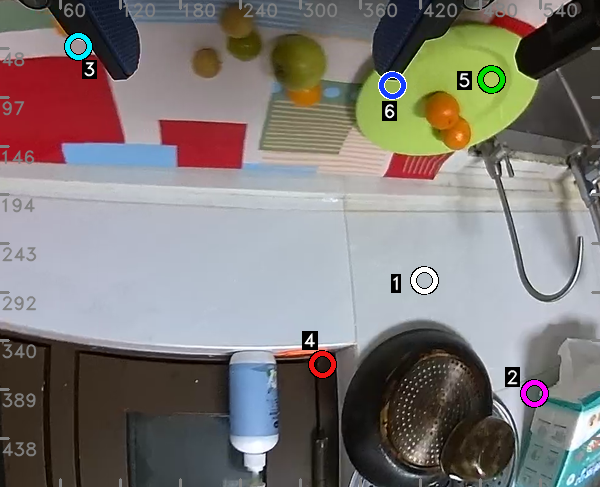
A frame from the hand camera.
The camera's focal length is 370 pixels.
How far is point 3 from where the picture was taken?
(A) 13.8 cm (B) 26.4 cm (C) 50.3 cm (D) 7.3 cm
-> B
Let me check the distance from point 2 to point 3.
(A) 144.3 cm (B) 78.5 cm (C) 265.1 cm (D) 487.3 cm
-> B
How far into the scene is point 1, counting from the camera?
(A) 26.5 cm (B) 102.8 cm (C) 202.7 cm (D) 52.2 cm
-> D
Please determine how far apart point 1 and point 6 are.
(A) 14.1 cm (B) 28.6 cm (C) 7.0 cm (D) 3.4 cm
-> B
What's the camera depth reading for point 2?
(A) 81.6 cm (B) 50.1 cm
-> B
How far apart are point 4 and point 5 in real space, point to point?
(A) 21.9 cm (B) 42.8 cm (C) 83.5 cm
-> B
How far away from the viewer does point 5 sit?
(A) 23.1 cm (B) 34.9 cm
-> B
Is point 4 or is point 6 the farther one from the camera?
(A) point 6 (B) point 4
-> B
